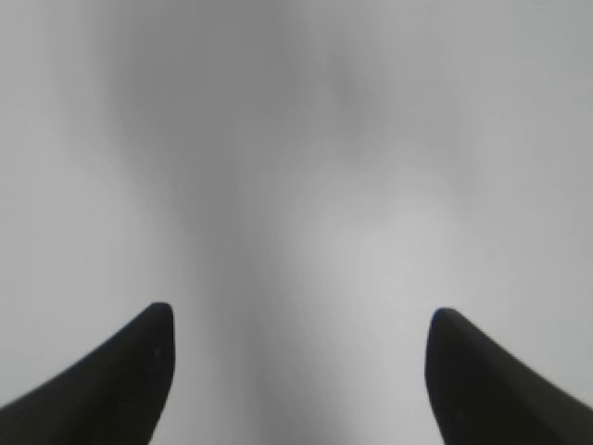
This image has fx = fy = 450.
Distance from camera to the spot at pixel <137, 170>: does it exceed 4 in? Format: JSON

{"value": true}

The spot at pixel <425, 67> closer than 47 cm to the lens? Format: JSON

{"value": true}

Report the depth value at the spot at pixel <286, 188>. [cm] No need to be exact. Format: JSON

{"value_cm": 21}

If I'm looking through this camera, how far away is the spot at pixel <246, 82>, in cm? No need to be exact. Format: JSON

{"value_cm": 21}

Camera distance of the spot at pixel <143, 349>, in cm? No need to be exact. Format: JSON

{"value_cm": 10}

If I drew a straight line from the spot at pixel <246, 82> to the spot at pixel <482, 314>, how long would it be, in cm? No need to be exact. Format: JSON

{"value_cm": 15}

